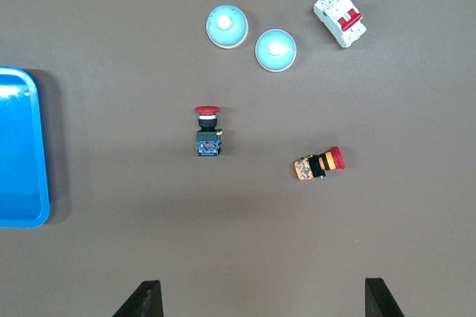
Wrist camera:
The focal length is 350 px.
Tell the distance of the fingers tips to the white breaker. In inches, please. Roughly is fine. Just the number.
16

